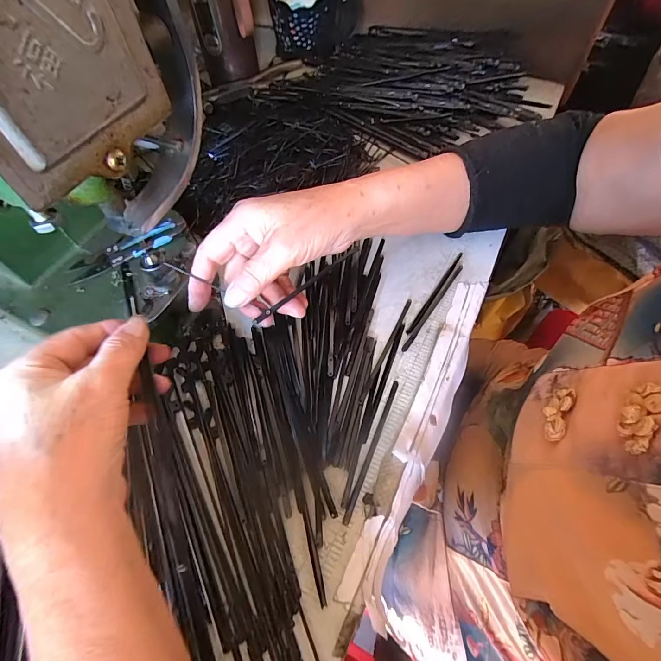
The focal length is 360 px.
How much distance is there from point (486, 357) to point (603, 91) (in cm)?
49.6

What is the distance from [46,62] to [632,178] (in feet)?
1.102

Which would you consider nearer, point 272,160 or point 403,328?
point 403,328

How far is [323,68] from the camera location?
1.548 feet

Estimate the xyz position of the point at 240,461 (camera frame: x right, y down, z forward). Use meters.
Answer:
(-0.060, 0.087, 0.236)

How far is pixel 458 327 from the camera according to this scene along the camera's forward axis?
28.5cm

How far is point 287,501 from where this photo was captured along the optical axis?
0.737 feet

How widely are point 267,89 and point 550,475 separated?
500 mm

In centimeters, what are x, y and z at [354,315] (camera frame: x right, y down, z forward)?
(1.9, -1.2, 29.0)

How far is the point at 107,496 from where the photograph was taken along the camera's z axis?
0.149m

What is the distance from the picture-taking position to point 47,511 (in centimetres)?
13.5

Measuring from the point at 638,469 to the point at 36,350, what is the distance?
0.300 metres

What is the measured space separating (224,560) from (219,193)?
12.10 inches

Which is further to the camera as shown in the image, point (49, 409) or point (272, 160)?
point (272, 160)

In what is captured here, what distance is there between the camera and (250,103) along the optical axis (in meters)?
0.411

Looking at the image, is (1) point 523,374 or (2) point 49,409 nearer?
(2) point 49,409

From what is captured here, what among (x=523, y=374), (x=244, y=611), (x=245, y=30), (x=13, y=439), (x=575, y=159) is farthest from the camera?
(x=245, y=30)

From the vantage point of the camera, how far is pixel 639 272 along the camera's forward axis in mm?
475

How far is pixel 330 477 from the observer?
233mm

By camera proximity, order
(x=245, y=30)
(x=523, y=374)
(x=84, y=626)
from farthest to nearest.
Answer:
(x=245, y=30) → (x=523, y=374) → (x=84, y=626)

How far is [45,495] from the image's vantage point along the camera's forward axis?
0.137 metres

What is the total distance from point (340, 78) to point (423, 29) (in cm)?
14.7

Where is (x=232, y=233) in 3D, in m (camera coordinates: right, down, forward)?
(-0.067, -0.066, 0.244)
